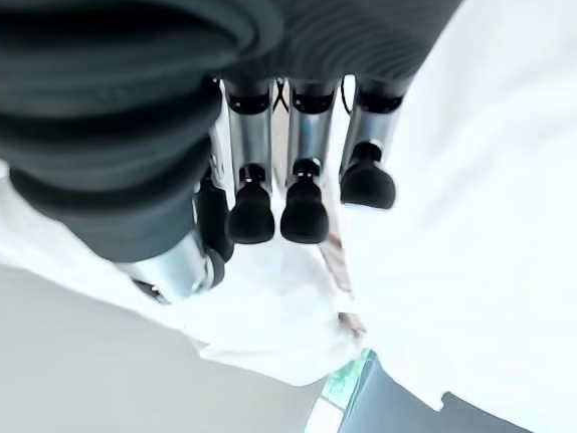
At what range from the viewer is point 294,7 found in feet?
0.19

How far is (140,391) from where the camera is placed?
0.72 m

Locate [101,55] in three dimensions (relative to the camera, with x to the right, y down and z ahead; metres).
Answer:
(-0.029, -0.025, 0.049)

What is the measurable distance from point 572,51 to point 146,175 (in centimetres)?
26.6

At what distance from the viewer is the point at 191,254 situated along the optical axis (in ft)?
0.41

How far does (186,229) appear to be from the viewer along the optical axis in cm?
11.1

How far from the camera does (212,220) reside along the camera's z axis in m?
0.16

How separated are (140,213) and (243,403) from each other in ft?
3.54

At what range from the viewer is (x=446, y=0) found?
6.5cm

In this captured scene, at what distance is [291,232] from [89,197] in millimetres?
73

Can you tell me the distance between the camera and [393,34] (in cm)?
7.1

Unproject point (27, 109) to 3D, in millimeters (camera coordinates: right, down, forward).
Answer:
(-51, -21, 60)

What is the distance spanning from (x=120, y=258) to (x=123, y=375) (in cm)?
74.4

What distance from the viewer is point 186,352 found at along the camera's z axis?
0.80 m

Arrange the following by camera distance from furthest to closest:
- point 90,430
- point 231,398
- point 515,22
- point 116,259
point 231,398 > point 90,430 > point 515,22 > point 116,259

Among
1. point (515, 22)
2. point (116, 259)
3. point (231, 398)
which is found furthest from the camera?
point (231, 398)

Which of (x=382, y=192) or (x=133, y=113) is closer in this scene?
(x=133, y=113)

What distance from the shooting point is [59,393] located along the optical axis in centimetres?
59.0

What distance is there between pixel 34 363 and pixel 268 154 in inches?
27.47

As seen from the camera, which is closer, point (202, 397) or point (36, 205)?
point (36, 205)

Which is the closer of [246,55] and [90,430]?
[246,55]

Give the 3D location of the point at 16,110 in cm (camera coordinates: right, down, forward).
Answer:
(-5.4, -2.1, 6.0)

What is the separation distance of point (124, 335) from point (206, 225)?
2.184 feet
